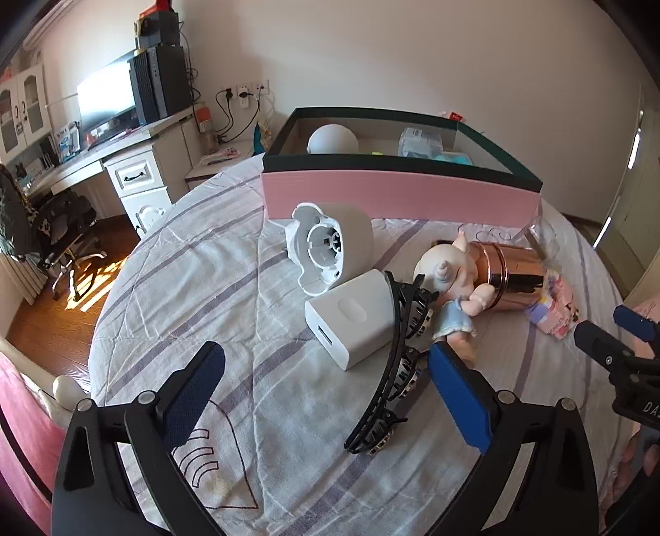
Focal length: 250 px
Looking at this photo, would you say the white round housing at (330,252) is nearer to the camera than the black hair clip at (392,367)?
Nope
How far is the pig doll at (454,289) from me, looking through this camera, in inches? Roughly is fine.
5 in, roughly.
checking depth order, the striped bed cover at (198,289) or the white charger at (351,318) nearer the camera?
It looks like the white charger is nearer.
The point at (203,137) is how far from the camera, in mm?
About 1075 mm.
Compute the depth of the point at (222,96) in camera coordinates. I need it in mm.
Looks like 1026 mm.
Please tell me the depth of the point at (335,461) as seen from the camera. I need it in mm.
91 mm or so.
